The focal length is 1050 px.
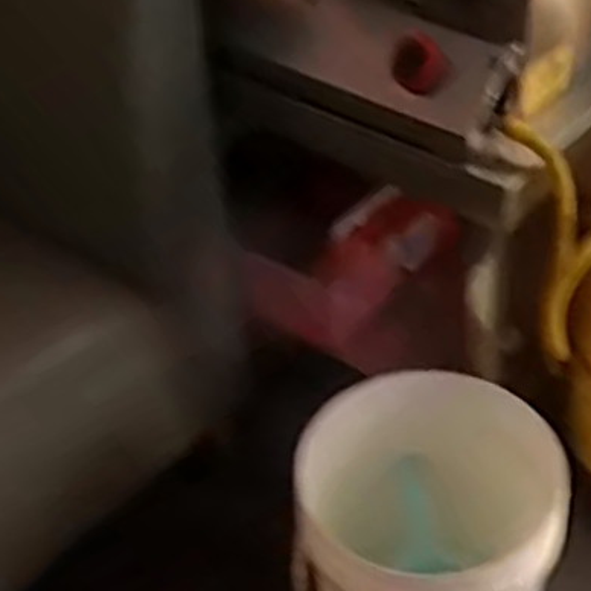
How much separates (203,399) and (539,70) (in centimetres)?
60.8

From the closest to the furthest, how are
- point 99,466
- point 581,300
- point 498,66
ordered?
point 498,66
point 581,300
point 99,466

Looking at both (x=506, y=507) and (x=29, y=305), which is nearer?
(x=506, y=507)

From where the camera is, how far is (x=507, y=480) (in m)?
1.334

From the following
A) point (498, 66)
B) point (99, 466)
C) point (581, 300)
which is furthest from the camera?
point (99, 466)

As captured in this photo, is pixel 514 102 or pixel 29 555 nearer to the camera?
pixel 514 102

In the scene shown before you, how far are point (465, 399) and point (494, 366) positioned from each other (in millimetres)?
157

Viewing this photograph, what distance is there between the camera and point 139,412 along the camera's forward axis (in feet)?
4.611

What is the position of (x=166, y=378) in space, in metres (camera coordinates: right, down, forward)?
(-0.164, 0.107, 1.381)

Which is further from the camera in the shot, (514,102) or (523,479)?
(523,479)

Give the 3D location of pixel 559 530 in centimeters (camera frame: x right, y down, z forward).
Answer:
(28.8, 25.7, 111.9)

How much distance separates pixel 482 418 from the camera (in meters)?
1.281

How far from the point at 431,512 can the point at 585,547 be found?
1.450 ft

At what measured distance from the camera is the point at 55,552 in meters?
1.492

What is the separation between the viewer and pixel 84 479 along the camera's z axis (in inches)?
57.15

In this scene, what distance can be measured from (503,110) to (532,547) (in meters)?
0.466

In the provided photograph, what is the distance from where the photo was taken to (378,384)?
4.072 feet

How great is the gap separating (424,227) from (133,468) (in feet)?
1.745

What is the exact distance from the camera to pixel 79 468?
144.0 centimetres

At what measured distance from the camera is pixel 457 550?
1391 mm

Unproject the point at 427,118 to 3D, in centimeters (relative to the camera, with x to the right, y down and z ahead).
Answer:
(14.3, -19.2, 114.1)

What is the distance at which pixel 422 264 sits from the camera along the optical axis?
5.082 feet

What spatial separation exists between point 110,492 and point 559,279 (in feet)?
2.266
